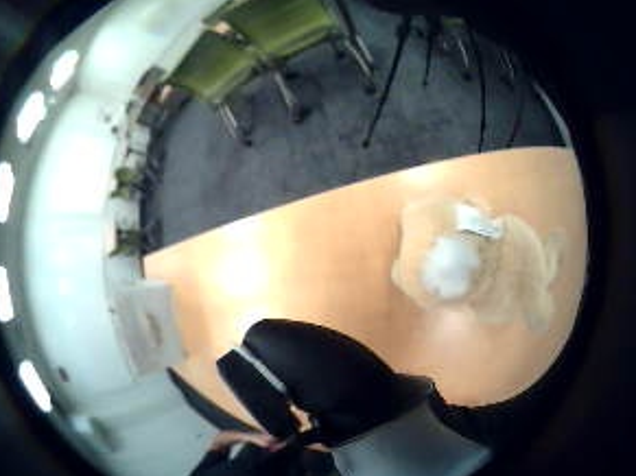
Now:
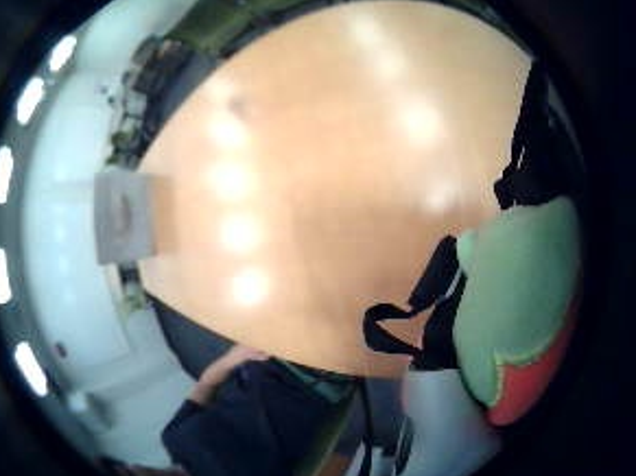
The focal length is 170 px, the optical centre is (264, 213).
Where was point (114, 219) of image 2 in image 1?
[147, 338]
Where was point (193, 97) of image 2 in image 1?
[218, 239]
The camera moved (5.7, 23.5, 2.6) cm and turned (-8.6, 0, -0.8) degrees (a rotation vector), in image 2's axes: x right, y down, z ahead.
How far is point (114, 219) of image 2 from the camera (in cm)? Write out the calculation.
Same point in image 1: (147, 338)
Lens distortion: too large to triangulate
Depth ≈ 30.2 cm
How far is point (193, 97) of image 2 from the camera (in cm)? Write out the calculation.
Same point in image 1: (218, 239)
Lens distortion: too large to triangulate
Depth ≈ 28.0 cm
